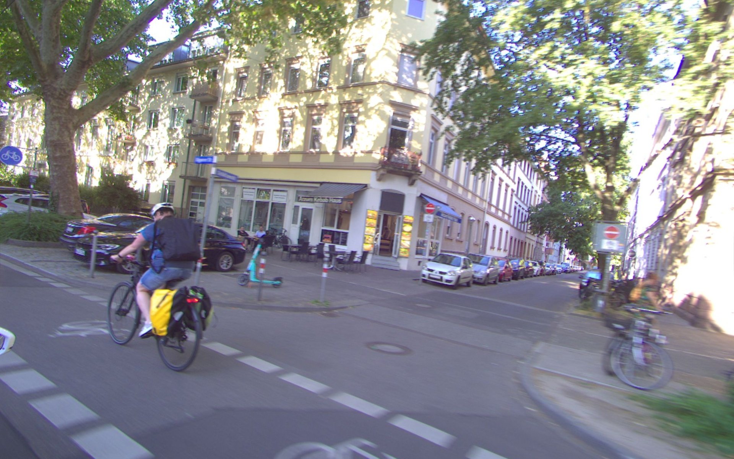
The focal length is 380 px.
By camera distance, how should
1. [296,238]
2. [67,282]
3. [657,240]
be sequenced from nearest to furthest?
1. [67,282]
2. [296,238]
3. [657,240]

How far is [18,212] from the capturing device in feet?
44.1

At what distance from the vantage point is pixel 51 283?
24.1 ft

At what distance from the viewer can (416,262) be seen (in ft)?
69.9

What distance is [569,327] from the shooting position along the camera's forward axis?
9745mm

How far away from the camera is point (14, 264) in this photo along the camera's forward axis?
29.6ft

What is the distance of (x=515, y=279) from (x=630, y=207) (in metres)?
37.9

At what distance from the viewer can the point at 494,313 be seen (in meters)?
10.6

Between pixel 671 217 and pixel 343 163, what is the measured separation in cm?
1873

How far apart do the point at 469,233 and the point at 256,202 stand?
16.3 m

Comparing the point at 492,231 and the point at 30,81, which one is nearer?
the point at 30,81

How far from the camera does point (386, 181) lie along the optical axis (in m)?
19.9

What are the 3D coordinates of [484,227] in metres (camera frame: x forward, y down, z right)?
(34.05, -1.03, 10.51)

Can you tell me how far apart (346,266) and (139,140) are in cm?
2607

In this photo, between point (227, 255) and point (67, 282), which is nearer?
point (67, 282)

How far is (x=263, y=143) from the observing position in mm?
24007

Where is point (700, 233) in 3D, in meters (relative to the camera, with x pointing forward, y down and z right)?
(15.29, -0.26, 13.45)

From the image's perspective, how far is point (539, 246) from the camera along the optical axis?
6336 centimetres

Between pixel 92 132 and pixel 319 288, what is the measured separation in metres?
38.1

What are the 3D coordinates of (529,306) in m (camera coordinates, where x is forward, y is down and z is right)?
(13.38, 2.30, 5.70)

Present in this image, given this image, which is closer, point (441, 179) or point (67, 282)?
point (67, 282)

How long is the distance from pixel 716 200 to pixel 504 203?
86.3 feet

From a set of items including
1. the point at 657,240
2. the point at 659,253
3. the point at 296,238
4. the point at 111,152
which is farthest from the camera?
the point at 111,152
